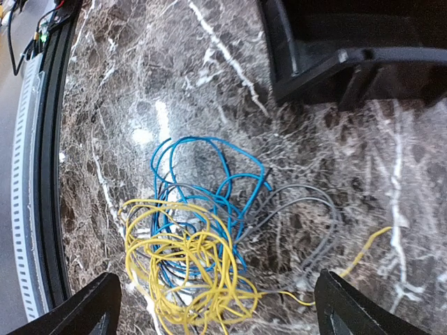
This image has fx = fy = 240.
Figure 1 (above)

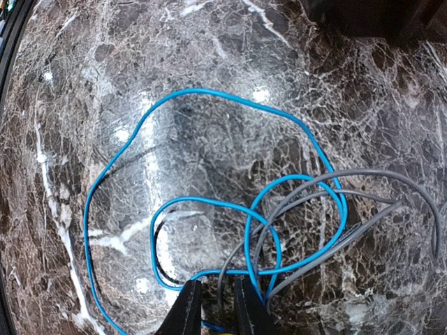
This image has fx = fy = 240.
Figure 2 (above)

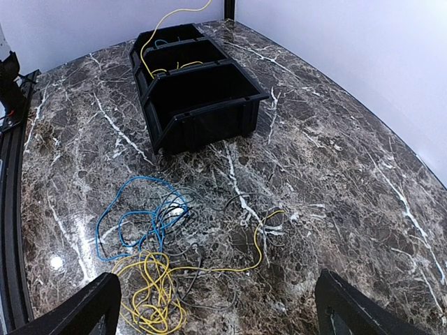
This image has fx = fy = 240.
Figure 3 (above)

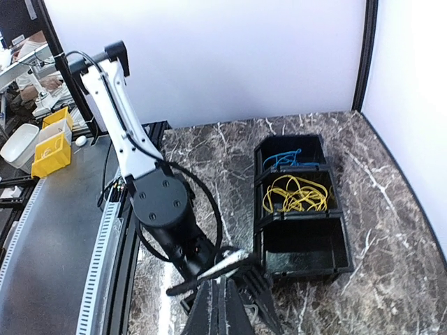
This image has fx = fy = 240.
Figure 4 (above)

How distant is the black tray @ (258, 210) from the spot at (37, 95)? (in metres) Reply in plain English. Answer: As the crow flies, the spot at (37, 95) to the black tray @ (258, 210) is 1.452 metres.
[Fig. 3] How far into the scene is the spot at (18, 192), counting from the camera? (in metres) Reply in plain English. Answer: The depth of the spot at (18, 192) is 0.316 metres.
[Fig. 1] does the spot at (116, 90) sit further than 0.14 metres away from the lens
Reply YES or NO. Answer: YES
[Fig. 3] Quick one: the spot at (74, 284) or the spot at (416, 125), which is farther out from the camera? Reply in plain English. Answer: Depth comparison of the spot at (416, 125) and the spot at (74, 284): the farther is the spot at (416, 125).
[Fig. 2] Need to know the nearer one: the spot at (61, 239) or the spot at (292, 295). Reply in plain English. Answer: Of the spot at (61, 239) and the spot at (292, 295), nearest the camera position is the spot at (292, 295).
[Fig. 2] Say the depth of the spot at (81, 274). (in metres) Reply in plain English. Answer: The image puts the spot at (81, 274) at a depth of 0.113 metres.
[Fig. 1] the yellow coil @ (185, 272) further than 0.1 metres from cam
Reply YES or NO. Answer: YES
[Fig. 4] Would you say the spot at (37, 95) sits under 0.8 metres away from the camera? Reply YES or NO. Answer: NO
